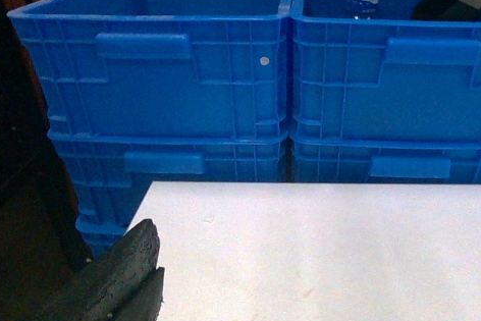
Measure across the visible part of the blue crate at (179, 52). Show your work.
Physical span ≈ 30.0 cm
Opposite edges: (29, 51), (289, 53)
Span in pixels = √((289 − 29)² + (53 − 51)²) = 260 px
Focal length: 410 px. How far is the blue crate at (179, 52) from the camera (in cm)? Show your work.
Distance from the camera = focal length × physical span ÷ span in pixels = 410 × 30.0 ÷ 260 = 47.3 cm
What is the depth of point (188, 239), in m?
0.454
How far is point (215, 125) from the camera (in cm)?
51.6
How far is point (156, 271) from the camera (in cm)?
10.0
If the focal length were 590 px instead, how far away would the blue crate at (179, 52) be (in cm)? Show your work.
Distance from the camera = focal length × physical span ÷ span in pixels = 590 × 30.0 ÷ 260 = 68.1 cm
